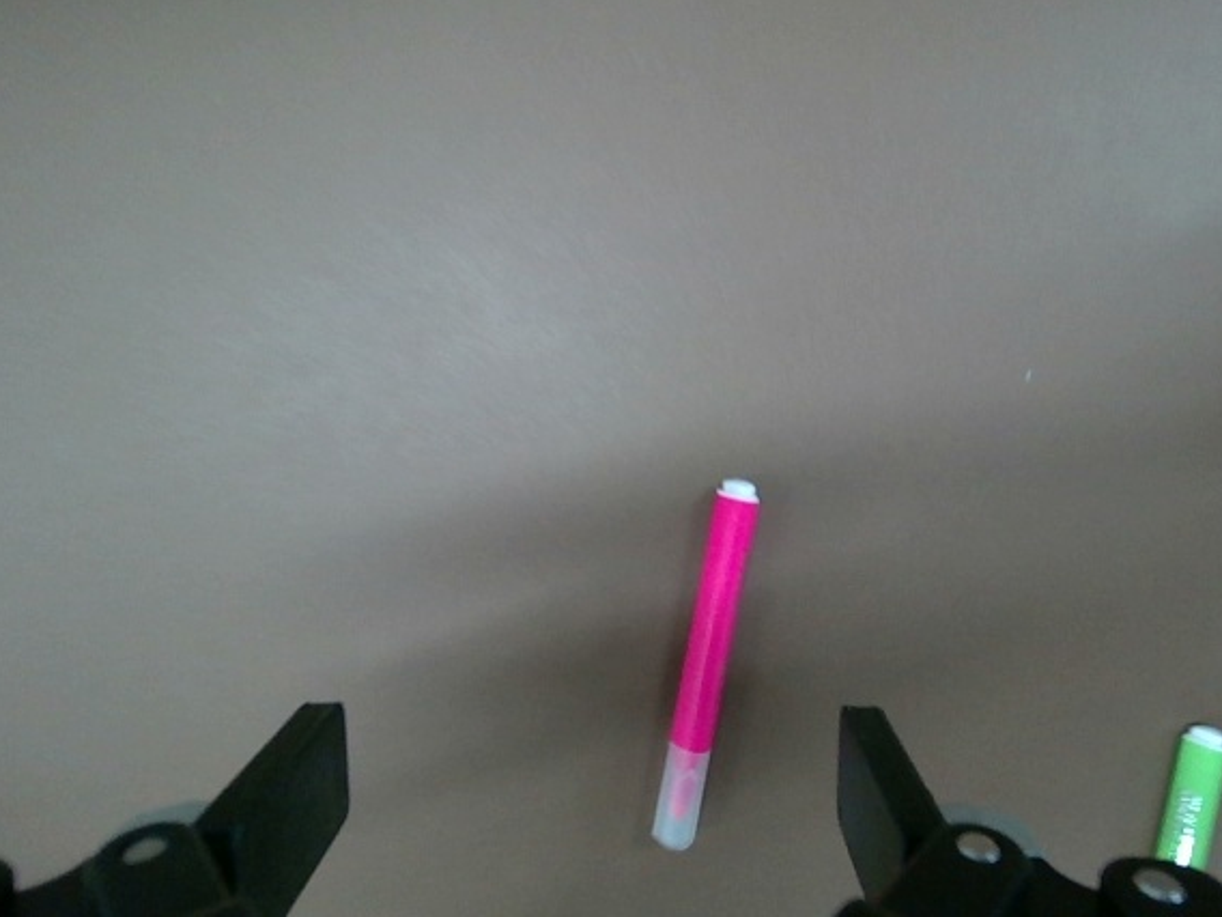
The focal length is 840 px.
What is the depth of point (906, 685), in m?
0.32
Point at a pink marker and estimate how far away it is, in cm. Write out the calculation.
Pixel: (711, 651)
Edge pixels: (669, 849), (741, 481)
Size in pixels = √((741 − 669)² + (849 − 481)²) = 375 px
True size ≈ 13.6 cm
Depth = focal length × true size / size in pixels = 840 × 13.6 / 375 = 30.5 cm
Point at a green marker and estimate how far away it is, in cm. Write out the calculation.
Pixel: (1186, 799)
Edge pixels: (1167, 789), (1221, 802)
Size in pixels = √((1221 − 1167)² + (802 − 789)²) = 56 px
True size ≈ 2.0 cm
Depth = focal length × true size / size in pixels = 840 × 2.0 / 56 = 30.0 cm
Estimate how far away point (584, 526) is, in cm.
30.1
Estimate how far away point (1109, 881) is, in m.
0.10
